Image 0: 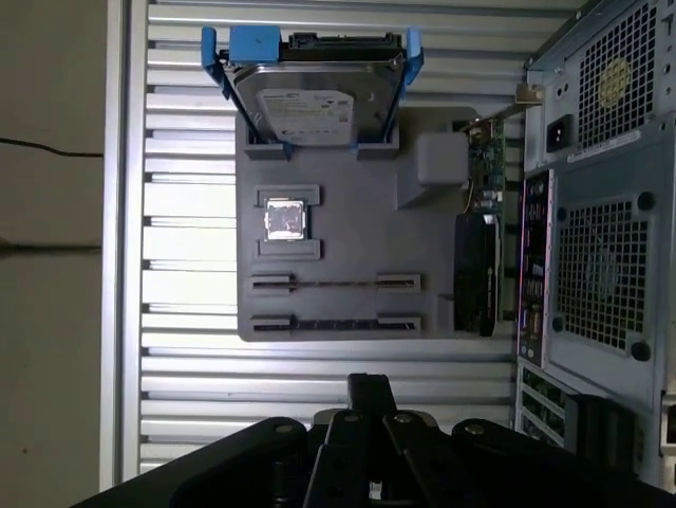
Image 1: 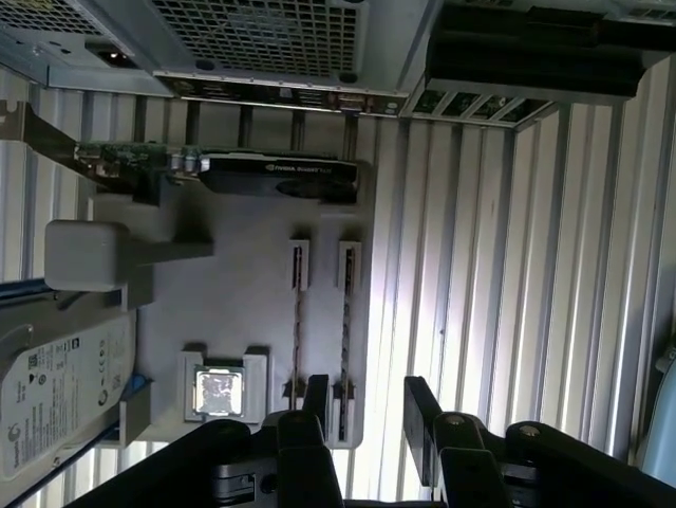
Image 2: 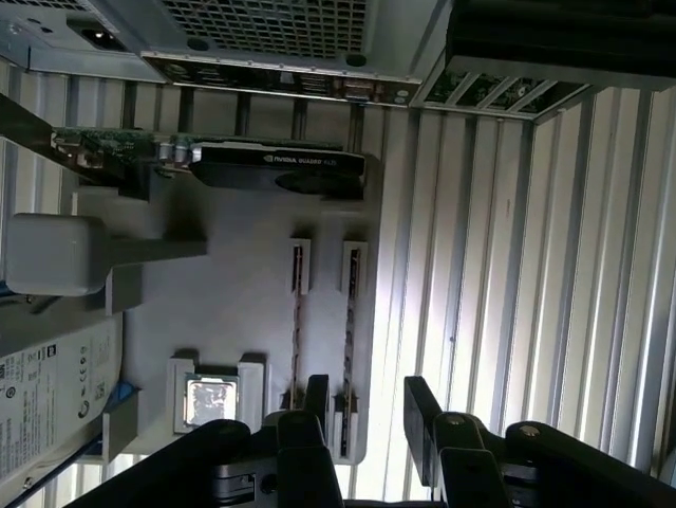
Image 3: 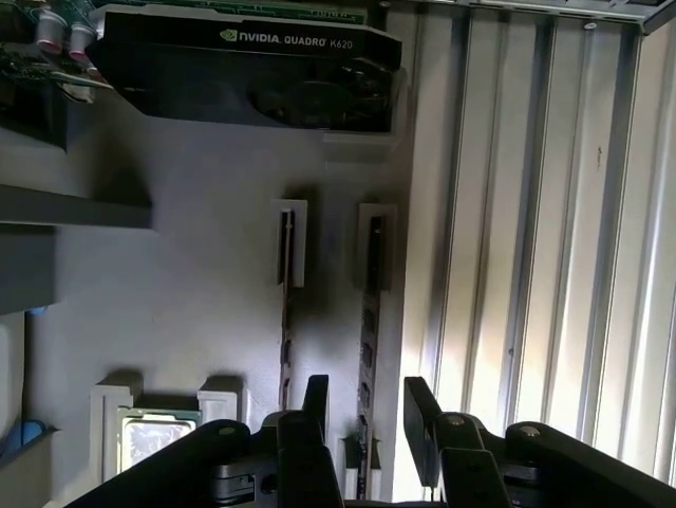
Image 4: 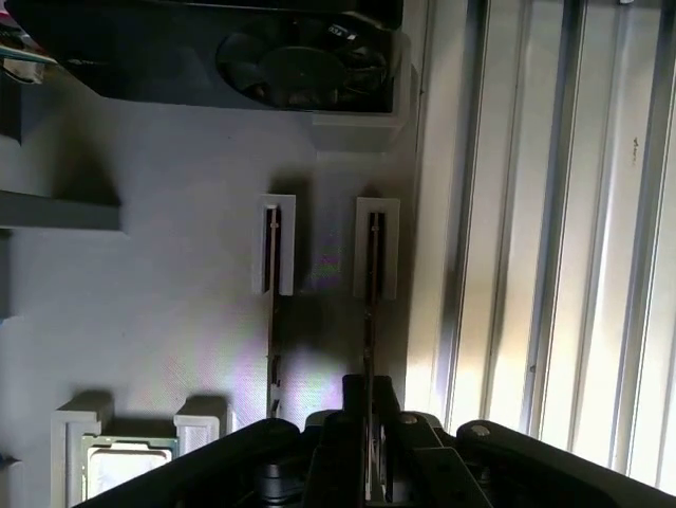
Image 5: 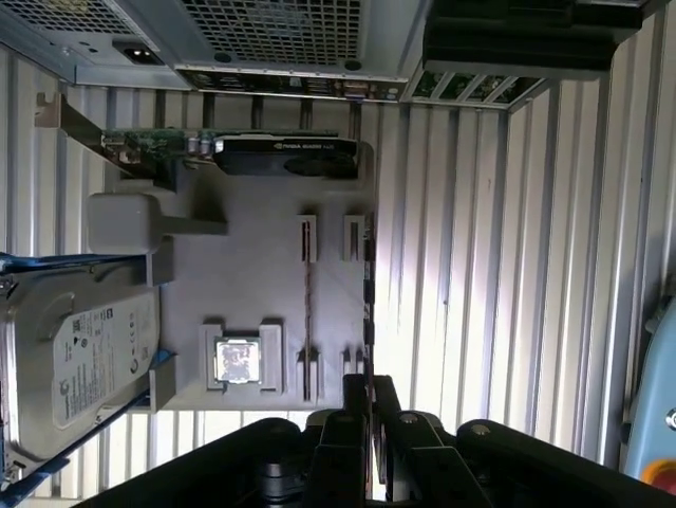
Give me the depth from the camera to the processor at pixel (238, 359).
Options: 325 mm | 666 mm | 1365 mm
325 mm
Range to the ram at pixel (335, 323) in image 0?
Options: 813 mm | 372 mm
372 mm
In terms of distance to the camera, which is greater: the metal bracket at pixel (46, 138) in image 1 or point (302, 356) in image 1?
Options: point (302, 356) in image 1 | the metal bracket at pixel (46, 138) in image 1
point (302, 356) in image 1
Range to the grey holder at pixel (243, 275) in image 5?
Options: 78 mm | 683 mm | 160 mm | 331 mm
331 mm
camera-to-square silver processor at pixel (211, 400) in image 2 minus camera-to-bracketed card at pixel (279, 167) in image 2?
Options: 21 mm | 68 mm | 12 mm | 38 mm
68 mm
